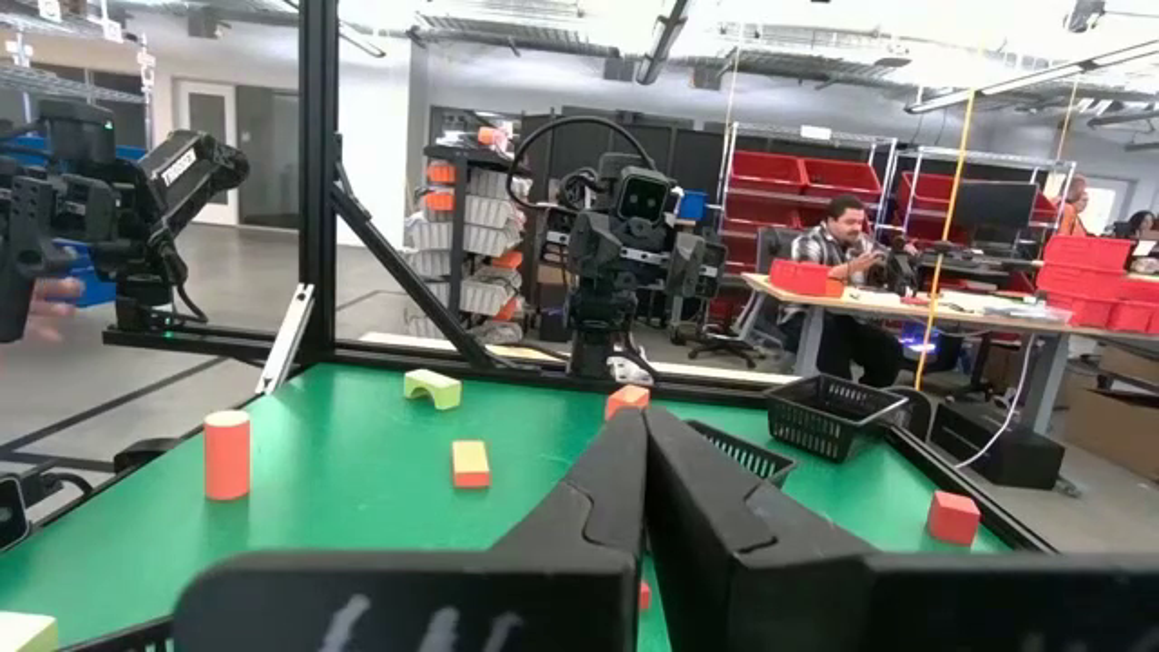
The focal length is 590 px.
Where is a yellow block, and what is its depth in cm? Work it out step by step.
Location: (428, 383)
Edges: (404, 379), (460, 398)
Apparent span = √((460 − 404)² + (398 − 379)²) = 59 px
Real span ≈ 7.0 cm
Depth = focal length × real span ÷ apparent span = 590 × 7.0 ÷ 59 = 70.0 cm
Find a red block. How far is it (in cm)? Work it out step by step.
Location: (951, 524)
Edges: (948, 540), (959, 496)
Apparent span = √((959 − 948)² + (540 − 496)²) = 45 px
Real span ≈ 3.8 cm
Depth = focal length × real span ÷ apparent span = 590 × 3.8 ÷ 45 = 49.8 cm
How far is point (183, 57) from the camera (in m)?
4.485
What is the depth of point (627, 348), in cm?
82.1
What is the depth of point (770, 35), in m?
4.438
